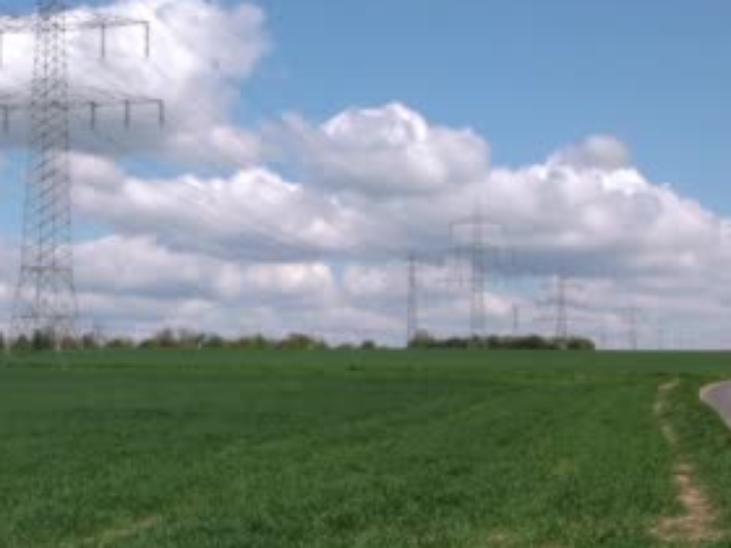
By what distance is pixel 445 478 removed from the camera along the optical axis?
72.0 ft

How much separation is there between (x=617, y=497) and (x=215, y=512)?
6.04 m

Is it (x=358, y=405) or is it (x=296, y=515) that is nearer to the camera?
(x=296, y=515)

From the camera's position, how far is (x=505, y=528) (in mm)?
15491

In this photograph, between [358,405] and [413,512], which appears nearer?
[413,512]

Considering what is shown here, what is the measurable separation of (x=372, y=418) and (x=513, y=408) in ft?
27.4

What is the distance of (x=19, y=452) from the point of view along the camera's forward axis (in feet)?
98.5

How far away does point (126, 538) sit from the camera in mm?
15302

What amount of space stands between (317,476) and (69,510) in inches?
222

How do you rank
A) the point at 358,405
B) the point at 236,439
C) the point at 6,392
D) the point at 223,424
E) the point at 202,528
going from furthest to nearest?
1. the point at 6,392
2. the point at 358,405
3. the point at 223,424
4. the point at 236,439
5. the point at 202,528

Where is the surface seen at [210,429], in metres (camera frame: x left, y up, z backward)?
(4.85, -4.89, -38.60)

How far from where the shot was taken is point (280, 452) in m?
29.5

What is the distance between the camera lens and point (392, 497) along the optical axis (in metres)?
18.6

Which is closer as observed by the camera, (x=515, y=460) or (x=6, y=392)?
(x=515, y=460)

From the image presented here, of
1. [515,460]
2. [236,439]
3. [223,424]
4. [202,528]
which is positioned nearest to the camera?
[202,528]

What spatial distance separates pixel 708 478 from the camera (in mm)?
21885

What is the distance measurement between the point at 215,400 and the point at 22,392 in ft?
47.0

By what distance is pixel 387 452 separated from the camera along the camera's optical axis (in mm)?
28556

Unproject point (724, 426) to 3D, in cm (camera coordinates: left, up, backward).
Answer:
(-1087, -463, -3617)

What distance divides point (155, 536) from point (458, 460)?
37.8ft

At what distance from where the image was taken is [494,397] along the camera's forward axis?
64634mm

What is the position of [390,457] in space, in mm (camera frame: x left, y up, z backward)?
(-557, -4067, -26818)

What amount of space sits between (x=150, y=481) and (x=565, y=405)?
106ft
